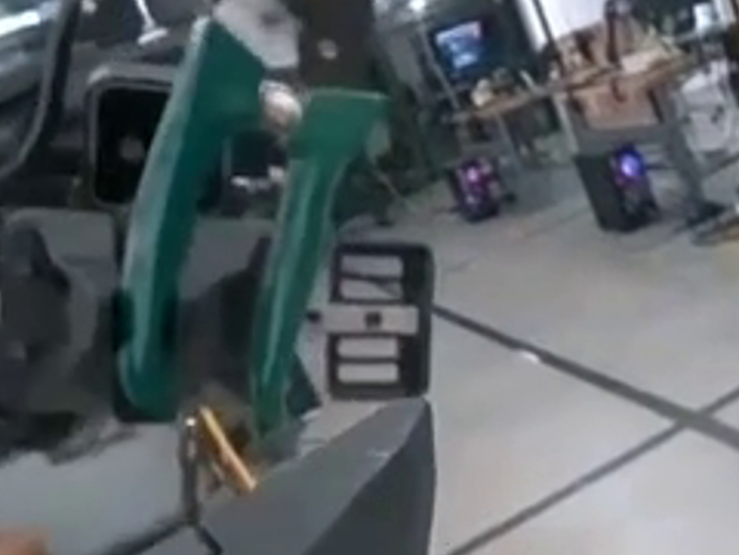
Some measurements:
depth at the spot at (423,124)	260 inches
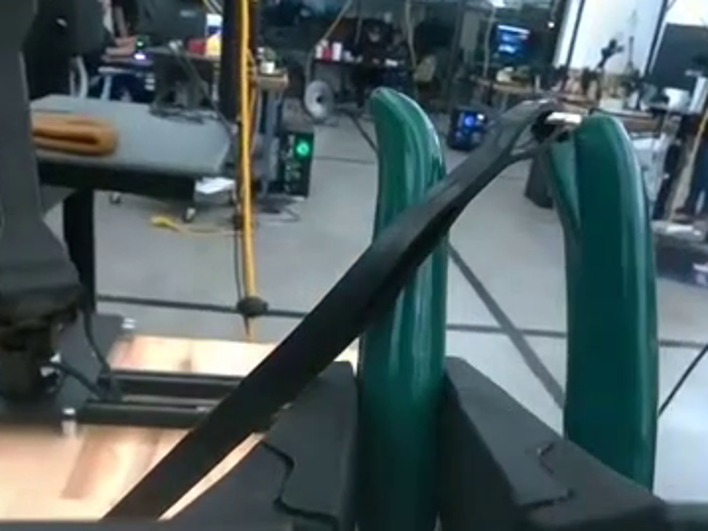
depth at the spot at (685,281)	157 inches
